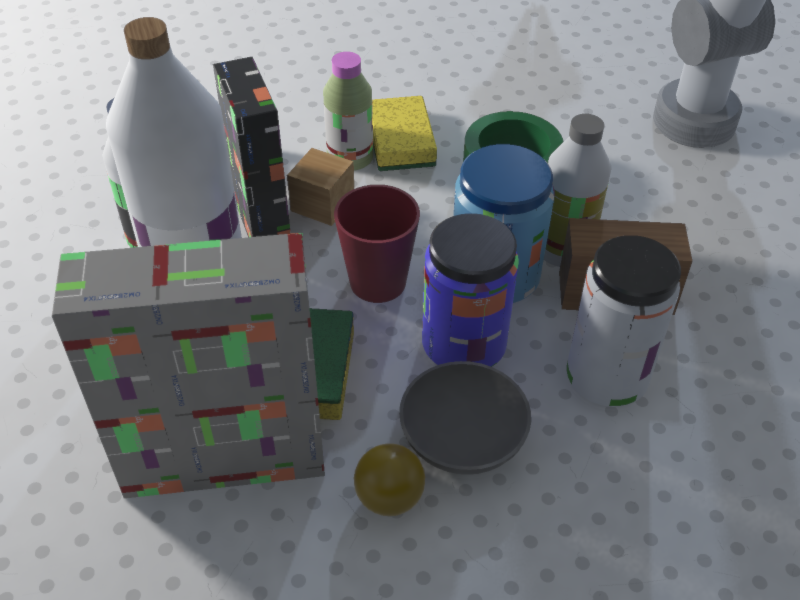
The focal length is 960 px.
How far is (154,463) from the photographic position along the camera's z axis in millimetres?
751

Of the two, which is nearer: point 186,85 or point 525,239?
point 186,85

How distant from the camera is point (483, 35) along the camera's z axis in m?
1.239

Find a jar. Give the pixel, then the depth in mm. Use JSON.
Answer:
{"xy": [469, 289], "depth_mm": 784}

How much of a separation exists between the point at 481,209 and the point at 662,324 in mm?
186

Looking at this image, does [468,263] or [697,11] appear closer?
[468,263]

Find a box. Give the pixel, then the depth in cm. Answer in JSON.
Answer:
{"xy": [195, 361], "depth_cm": 66.7}

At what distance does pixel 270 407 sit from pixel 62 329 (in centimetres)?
16.5

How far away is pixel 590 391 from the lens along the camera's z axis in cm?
83.5

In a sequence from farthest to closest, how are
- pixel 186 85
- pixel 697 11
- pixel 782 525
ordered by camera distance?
pixel 697 11
pixel 782 525
pixel 186 85

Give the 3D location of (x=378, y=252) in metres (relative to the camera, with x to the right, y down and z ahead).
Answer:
(-0.019, -0.043, 0.863)

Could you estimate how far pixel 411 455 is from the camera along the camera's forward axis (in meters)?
0.754

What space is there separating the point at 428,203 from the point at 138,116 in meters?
0.390

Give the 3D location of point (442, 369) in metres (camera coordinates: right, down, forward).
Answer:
(0.037, 0.060, 0.834)

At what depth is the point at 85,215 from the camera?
1007 millimetres

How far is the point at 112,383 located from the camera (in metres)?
0.672

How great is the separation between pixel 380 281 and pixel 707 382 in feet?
1.018

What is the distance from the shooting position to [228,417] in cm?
71.9

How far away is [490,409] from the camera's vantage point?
2.743 ft
